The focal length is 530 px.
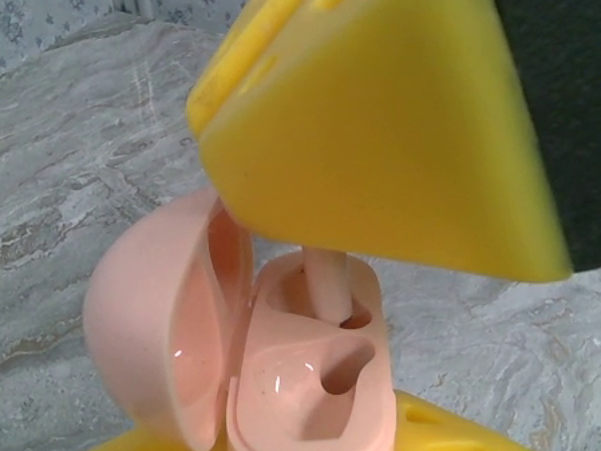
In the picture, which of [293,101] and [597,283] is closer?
[293,101]

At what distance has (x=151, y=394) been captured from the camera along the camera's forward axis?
0.183 feet

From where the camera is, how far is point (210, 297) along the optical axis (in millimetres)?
69

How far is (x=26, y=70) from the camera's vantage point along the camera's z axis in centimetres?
61.6

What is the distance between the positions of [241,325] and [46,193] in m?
0.439

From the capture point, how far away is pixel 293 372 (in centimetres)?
7.0

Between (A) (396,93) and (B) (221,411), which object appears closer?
(A) (396,93)

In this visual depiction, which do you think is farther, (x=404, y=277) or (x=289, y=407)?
(x=404, y=277)

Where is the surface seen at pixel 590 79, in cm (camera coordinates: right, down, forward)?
(2.4, -1.2, 4.3)

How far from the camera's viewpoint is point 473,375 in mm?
341

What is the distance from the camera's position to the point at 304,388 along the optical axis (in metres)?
0.069

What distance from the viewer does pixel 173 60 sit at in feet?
2.099

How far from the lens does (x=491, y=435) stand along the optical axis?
0.232 feet

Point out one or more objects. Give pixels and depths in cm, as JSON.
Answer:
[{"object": "pale pink earbud", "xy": [328, 288], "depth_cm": 7.8}]

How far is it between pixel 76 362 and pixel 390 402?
0.324 meters

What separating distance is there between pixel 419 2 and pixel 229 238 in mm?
52

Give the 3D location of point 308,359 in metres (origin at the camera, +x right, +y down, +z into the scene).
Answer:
(0.001, 0.018, 0.072)
